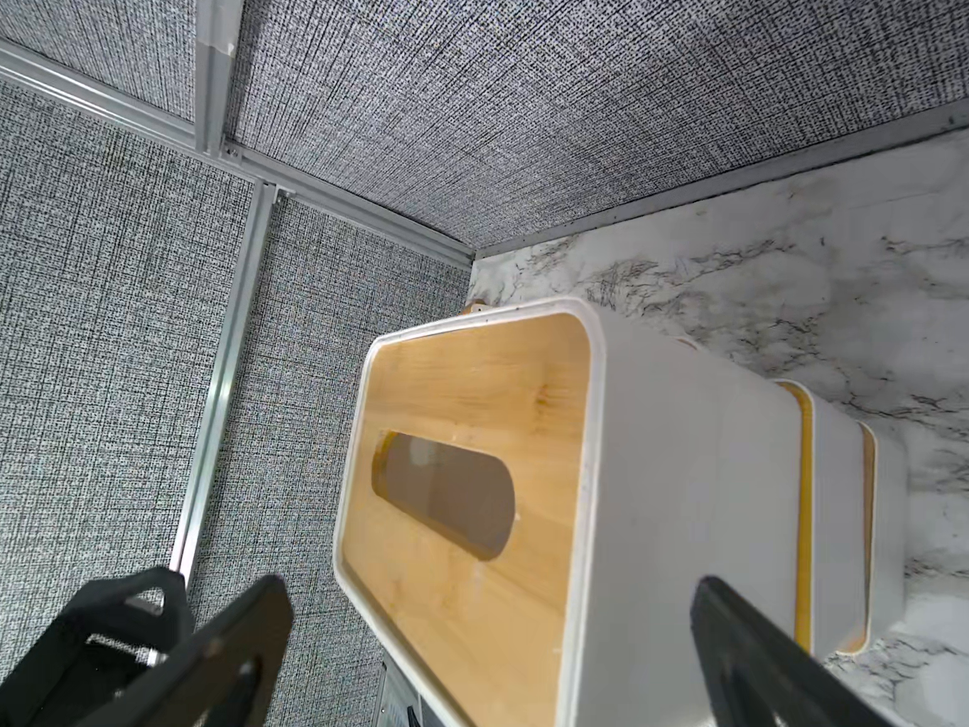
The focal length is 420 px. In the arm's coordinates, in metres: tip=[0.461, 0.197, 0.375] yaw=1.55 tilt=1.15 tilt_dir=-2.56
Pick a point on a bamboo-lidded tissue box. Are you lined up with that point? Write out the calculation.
Bamboo-lidded tissue box: pixel (573, 467)
Spot straight below the gripper: (564, 600)
Error right in the image ≈ 0.006 m
Error up in the image ≈ 0.031 m
Image right, in the arm's axes = (cos(yaw), sin(yaw)) = (cos(1.55), sin(1.55)) = (0.021, 1.000)
Image up, in the arm's axes = (-sin(yaw), cos(yaw)) = (-1.000, 0.021)
Move = error right × image right + error up × image up = 0.006 × (0.021, 1.000) + 0.031 × (-1.000, 0.021) = (-0.031, 0.007) m
New position = tip + move = (0.461, 0.197) + (-0.031, 0.007) = (0.430, 0.204) m
Length of the move = √((-0.031)² + 0.007²) = 0.032 m
Lined up (within 0.02 m)? 0.032 ≥ 0.02, so no
